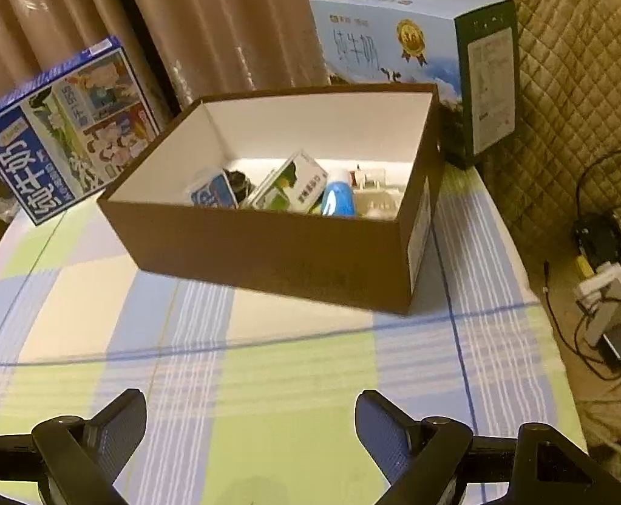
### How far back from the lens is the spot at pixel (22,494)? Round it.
Approx. 32 cm

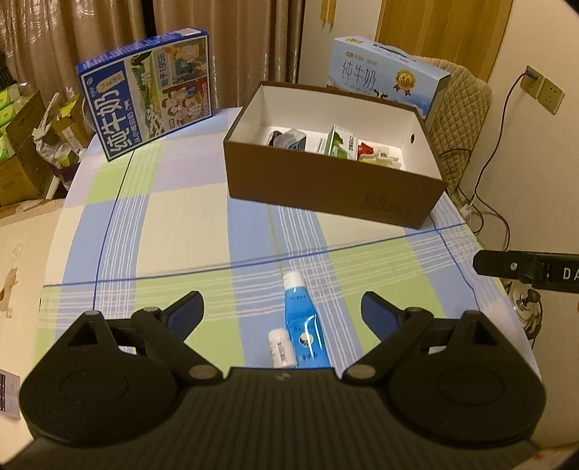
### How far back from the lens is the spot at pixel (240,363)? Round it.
Approx. 30 cm

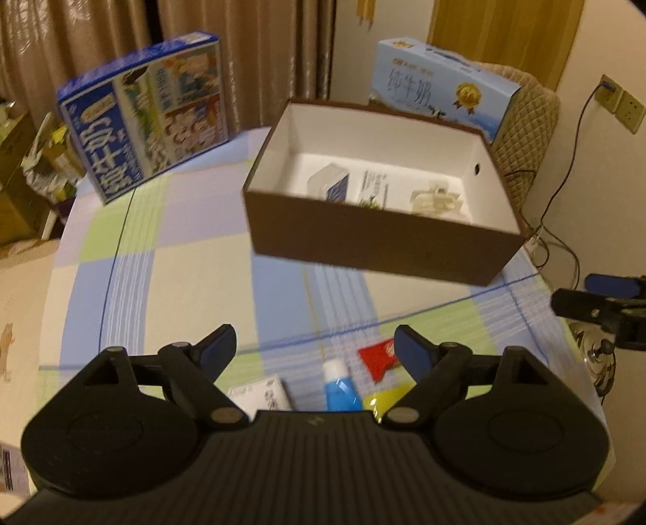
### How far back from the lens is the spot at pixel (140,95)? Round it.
Approx. 37 cm

